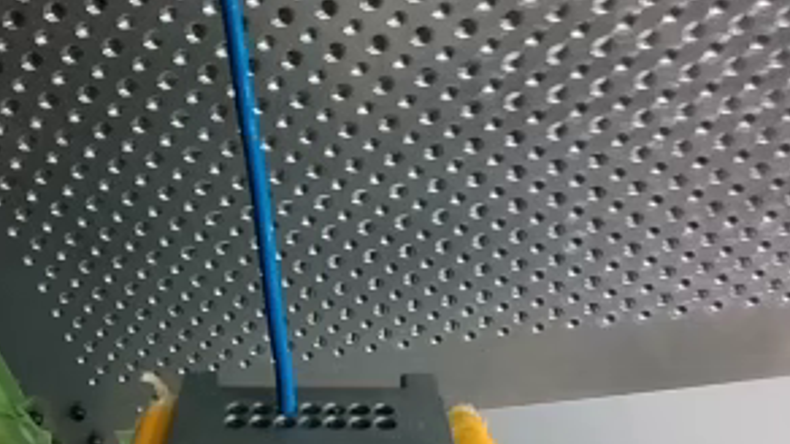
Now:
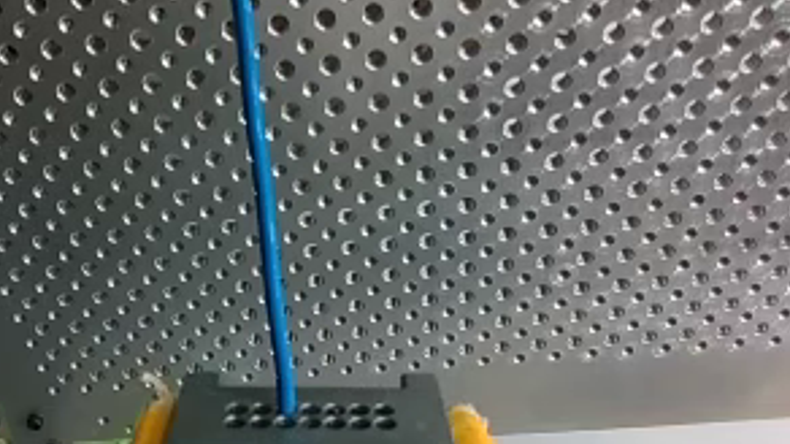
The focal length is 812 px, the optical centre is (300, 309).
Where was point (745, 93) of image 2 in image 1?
[738, 54]
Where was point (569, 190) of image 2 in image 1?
[574, 159]
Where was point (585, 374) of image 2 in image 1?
[603, 341]
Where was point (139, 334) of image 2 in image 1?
[170, 322]
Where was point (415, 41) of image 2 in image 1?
[415, 24]
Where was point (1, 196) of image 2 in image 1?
[34, 196]
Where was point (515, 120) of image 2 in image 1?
[517, 94]
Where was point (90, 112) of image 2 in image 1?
[112, 111]
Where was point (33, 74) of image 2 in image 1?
[57, 79]
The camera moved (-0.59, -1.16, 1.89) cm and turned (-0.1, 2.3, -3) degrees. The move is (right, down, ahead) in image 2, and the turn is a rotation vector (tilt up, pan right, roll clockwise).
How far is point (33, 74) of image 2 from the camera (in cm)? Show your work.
Match in image 1: (57, 79)
Lens distortion: small
Corrected for the turn = (57, 79) rotated by (0.1, -2.3, 3) degrees = (34, 61)
Parallax in y = 61 − 74 = -13 px
Pixels from centre = 61 − 309 = -248 px
Depth = (focal length × move down − pixels from centre × move ahead) / parallax = (812 × (-1.16) − (-248) × 1.89) / (-13) = (-941.92 − (-468.72)) / (-13) = -473.2 / (-13) = 36.4 cm
